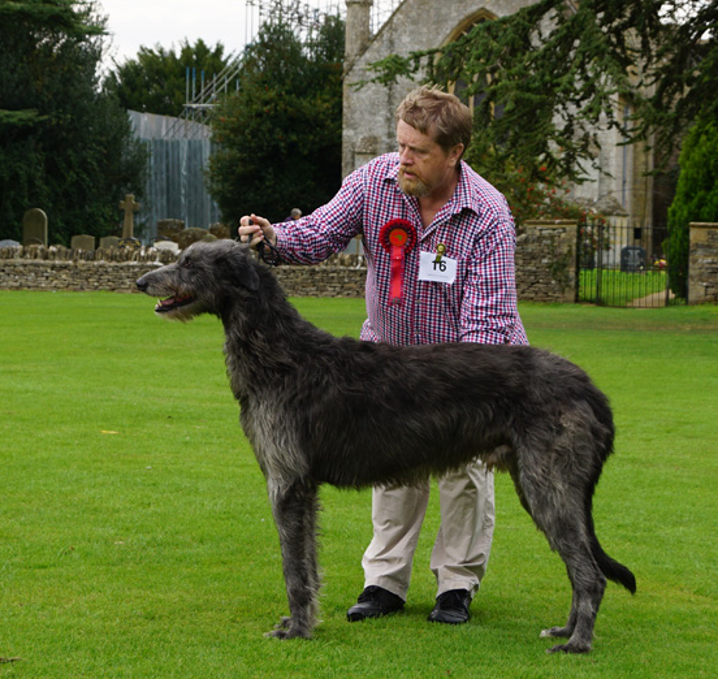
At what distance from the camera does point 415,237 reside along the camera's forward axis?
5.17m

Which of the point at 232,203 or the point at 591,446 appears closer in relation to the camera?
the point at 591,446

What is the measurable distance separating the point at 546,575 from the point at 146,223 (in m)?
42.6

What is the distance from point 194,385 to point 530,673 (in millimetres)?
8637

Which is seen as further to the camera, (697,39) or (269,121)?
(269,121)

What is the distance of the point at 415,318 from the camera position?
5231 millimetres

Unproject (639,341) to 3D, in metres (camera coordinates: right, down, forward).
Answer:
(4.60, 0.03, 18.04)

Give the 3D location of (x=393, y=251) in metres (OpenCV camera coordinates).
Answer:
(0.16, -0.42, 5.19)

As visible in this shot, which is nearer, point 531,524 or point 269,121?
point 531,524

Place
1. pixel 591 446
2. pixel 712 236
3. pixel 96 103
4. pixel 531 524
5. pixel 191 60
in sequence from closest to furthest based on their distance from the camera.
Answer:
1. pixel 591 446
2. pixel 531 524
3. pixel 712 236
4. pixel 96 103
5. pixel 191 60

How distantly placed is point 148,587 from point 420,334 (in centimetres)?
183

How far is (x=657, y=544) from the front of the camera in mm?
6399

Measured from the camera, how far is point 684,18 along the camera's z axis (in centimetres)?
2072

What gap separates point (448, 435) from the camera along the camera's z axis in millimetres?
4658

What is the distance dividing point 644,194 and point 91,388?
36.3m

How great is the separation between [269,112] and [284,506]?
41.0 m

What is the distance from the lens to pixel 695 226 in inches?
966

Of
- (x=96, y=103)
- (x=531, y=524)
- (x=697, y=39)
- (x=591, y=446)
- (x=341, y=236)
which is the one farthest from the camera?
(x=96, y=103)

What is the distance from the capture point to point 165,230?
41.7 m

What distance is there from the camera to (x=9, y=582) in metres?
5.40

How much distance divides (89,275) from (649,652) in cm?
2752

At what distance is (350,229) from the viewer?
5.35 m

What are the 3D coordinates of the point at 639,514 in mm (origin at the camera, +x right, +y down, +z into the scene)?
(1807, 1127, 7099)
